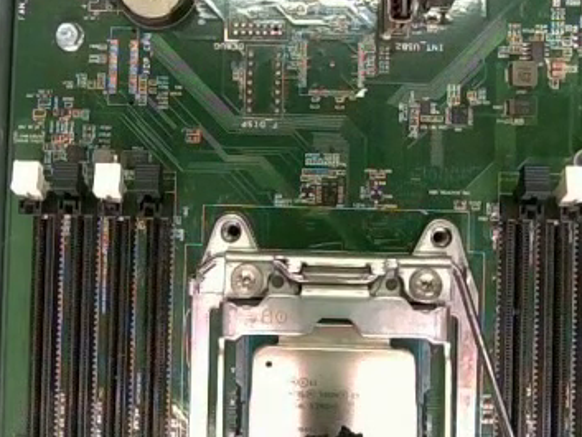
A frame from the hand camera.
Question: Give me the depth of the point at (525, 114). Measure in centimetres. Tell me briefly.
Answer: The depth is 17.3 centimetres.

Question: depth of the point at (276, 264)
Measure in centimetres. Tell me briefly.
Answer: Maybe 17.1 centimetres.

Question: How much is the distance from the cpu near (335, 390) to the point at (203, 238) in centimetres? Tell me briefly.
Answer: My estimate is 5.2 centimetres.

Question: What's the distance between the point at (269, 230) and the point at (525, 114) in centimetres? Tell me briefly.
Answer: My estimate is 7.5 centimetres.

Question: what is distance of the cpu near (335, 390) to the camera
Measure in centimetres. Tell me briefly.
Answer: About 16.9 centimetres from the camera.

